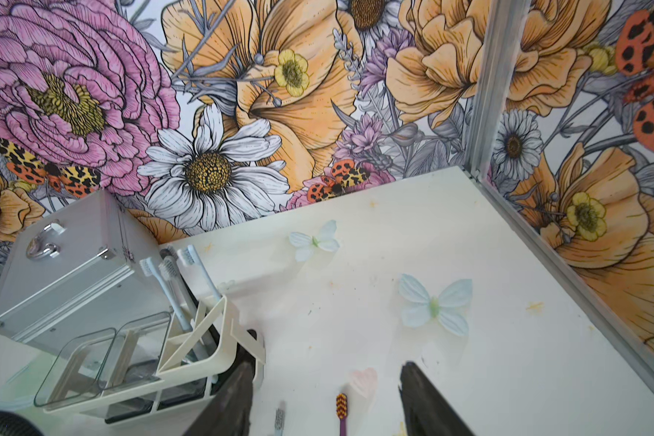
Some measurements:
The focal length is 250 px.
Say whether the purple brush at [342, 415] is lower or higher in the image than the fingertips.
lower
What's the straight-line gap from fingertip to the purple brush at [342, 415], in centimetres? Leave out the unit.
25.1
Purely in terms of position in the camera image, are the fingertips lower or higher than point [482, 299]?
lower
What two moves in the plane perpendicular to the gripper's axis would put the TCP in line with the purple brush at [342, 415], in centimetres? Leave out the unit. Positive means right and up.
(1.8, -22.6)
